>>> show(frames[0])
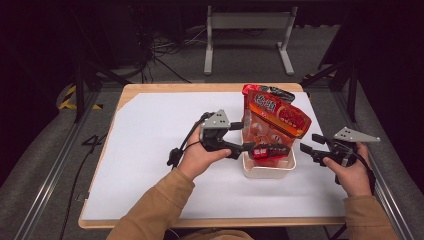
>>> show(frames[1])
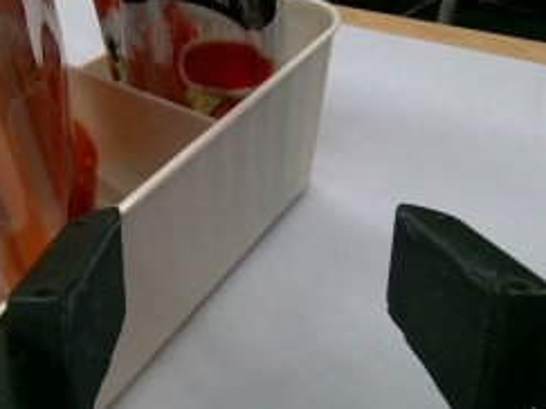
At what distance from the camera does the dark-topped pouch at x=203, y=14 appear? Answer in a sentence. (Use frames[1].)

It's roughly 19.0 centimetres from the lens.

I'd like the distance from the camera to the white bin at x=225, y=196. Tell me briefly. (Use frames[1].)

17.9 centimetres or so.

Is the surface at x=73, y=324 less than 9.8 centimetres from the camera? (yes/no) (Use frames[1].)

yes

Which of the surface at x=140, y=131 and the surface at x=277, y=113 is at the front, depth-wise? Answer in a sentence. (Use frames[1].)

The nearer one is the surface at x=277, y=113.

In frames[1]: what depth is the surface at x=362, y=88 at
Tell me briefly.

34.2 centimetres, roughly.

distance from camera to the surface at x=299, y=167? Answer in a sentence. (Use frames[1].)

It's roughly 23.8 centimetres from the lens.

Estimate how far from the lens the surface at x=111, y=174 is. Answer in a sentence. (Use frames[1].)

It's about 26.9 centimetres away.

